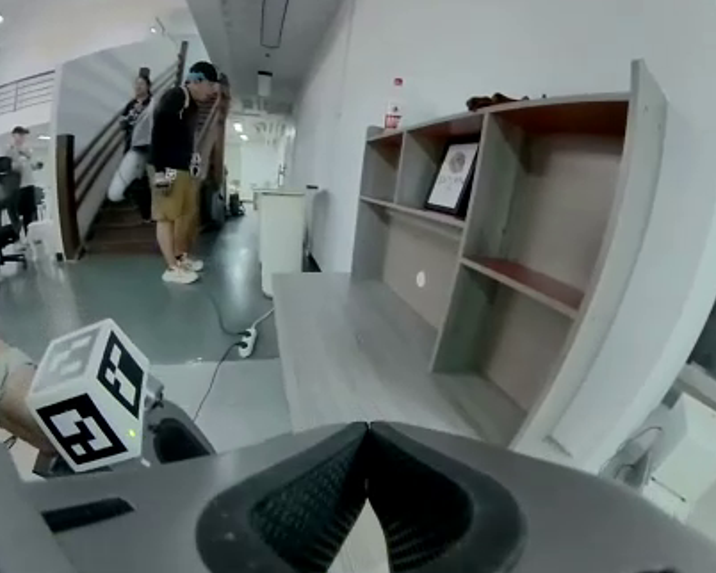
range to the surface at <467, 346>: 60 centimeters.
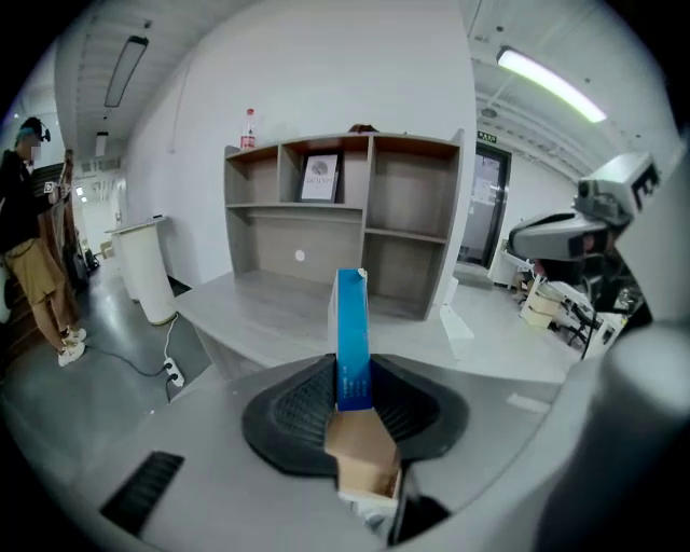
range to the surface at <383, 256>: 64 centimeters.
